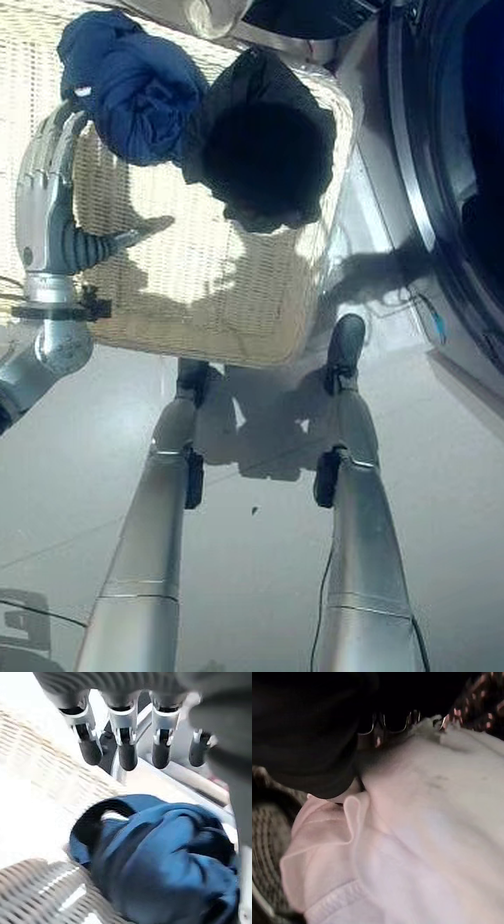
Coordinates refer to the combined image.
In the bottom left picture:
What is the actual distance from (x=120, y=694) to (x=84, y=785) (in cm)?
19.1

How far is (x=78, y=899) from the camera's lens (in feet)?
0.551

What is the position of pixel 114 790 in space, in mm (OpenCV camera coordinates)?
(-13, -8, 270)

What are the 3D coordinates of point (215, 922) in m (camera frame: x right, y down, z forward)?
(0.059, 0.081, 0.144)

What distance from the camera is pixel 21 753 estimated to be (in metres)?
0.272

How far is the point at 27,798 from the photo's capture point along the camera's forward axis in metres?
0.242

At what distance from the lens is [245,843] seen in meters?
0.068

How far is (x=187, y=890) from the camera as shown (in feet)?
0.475

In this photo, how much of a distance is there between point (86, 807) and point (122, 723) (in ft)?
0.428

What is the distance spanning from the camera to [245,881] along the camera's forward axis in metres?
0.075

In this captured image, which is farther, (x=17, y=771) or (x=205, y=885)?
(x=17, y=771)

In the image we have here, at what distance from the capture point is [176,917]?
5.78 inches

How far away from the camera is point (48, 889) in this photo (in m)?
0.160

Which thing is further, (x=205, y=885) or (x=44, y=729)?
(x=44, y=729)

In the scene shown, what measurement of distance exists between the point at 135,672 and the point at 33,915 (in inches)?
5.39
